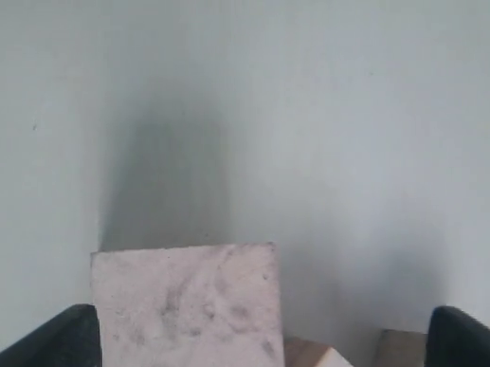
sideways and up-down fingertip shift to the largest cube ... 1.2 inches left, 1.6 inches down
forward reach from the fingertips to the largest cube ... 2.3 inches
